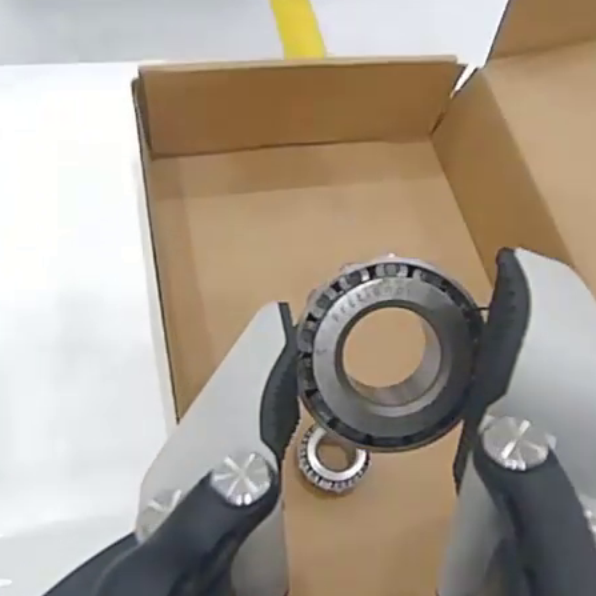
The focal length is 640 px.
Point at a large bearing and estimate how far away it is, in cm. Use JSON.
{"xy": [410, 412], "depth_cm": 12.9}
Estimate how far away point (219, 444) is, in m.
0.096
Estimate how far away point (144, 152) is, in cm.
35.7
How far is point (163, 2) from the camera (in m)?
1.350
